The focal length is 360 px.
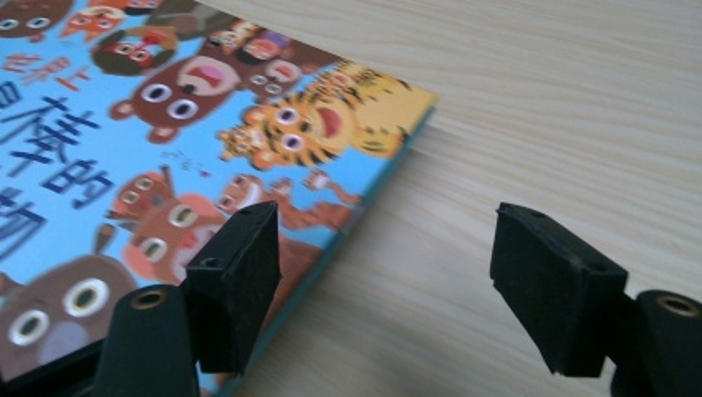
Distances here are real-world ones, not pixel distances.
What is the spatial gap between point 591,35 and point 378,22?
134 mm

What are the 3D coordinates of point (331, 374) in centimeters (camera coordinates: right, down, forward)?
(-0.6, 6.2, 12.6)

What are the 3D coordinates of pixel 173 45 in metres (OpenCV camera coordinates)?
(-0.089, -0.077, 0.180)

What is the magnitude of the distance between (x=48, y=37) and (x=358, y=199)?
189 millimetres

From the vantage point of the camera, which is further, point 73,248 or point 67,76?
point 67,76

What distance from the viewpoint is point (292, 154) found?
140mm

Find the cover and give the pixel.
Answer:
[125,139]

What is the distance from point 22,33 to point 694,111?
1.153 feet

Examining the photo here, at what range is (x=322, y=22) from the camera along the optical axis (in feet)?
0.802

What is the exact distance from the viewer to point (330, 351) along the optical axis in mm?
130

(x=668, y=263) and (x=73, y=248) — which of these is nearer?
(x=73, y=248)

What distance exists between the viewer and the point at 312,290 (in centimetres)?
14.3

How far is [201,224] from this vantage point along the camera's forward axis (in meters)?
0.124

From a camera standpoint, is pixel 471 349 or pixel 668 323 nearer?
pixel 668 323

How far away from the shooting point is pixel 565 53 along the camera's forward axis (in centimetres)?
21.4

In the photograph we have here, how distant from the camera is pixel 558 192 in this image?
0.162 m

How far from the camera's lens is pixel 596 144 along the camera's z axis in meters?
0.176

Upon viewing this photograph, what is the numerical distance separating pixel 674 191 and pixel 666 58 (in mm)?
99
